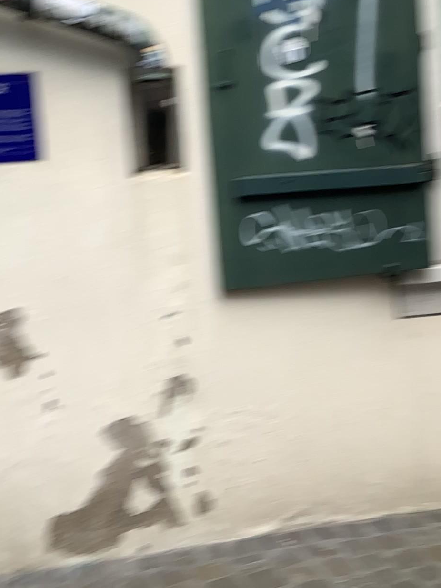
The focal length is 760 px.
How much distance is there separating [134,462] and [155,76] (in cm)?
127

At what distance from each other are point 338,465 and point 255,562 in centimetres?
45

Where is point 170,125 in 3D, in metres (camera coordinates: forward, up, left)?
(2.47, 0.55, 0.17)

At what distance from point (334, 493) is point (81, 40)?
5.82ft

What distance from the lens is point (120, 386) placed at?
257cm

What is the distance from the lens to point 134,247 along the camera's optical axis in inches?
98.9

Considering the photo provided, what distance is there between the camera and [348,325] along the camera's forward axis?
2.68m

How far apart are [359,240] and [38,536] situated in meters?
1.44

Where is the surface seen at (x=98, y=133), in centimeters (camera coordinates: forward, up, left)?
(244, 52, 39)

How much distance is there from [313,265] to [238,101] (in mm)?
602

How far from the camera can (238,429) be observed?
8.73 ft

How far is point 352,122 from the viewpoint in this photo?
2.50 m

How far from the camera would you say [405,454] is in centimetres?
279

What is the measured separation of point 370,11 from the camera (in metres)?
2.45

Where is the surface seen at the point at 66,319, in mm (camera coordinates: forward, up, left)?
(2514, -80, 500)

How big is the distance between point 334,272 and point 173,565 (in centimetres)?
108

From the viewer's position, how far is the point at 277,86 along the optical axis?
8.07 feet

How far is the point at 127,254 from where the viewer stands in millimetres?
2515
